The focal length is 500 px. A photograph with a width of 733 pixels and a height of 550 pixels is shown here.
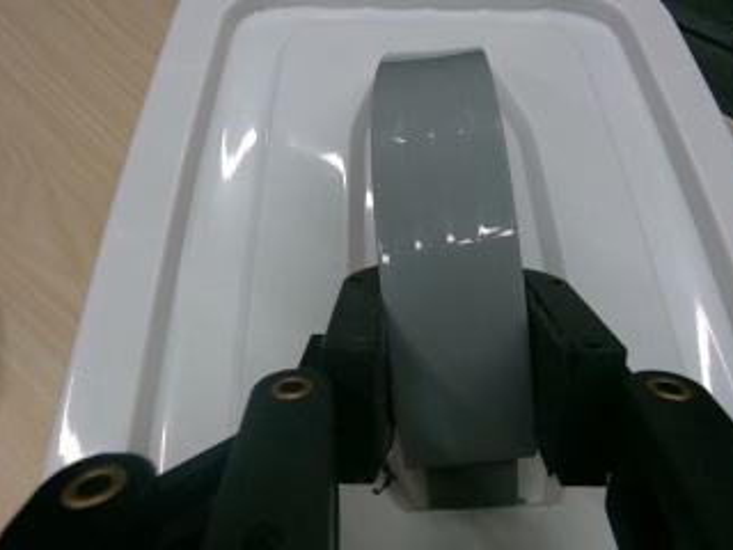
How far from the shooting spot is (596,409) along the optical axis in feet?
0.241

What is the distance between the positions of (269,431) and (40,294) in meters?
0.259

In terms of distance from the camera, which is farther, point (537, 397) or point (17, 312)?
point (17, 312)

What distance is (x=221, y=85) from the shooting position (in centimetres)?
21.0

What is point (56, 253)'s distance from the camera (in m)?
0.281

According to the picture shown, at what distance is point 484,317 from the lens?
88 millimetres

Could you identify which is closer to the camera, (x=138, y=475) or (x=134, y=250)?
(x=138, y=475)

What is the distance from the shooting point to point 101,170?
306 mm

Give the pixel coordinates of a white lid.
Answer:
[209,230]

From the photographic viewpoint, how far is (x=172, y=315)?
162 mm

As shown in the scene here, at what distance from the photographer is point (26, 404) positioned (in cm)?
24.3

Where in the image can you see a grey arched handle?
(440,173)

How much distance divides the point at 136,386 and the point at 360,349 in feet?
0.274

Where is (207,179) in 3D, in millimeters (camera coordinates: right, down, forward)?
(-58, -35, 188)

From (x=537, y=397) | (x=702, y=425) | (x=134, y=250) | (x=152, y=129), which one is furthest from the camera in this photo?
(x=152, y=129)

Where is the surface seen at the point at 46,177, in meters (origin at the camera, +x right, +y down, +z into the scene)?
(-0.185, -0.057, 0.305)

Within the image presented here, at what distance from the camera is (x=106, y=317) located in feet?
0.489

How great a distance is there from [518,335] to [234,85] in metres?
0.172
